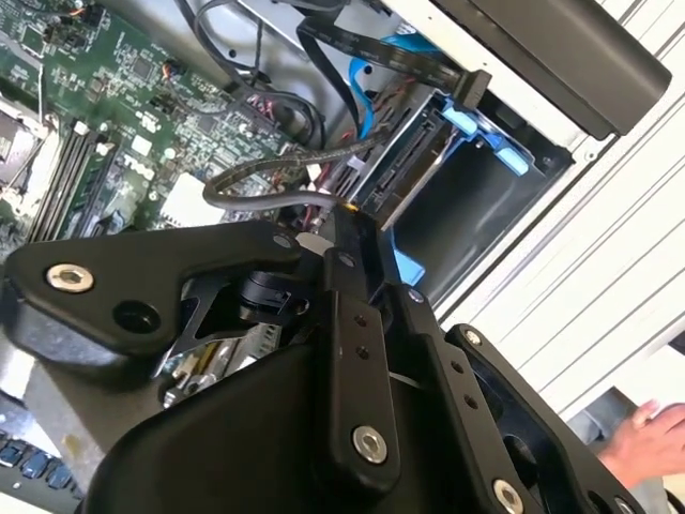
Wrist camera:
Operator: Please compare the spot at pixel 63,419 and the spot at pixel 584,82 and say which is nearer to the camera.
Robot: the spot at pixel 63,419
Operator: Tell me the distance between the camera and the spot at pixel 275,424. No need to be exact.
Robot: 7 centimeters
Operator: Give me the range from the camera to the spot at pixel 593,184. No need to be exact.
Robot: 35 centimeters
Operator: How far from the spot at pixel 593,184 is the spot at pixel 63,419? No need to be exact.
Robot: 39 centimeters
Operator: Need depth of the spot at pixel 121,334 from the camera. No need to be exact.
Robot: 7 centimeters
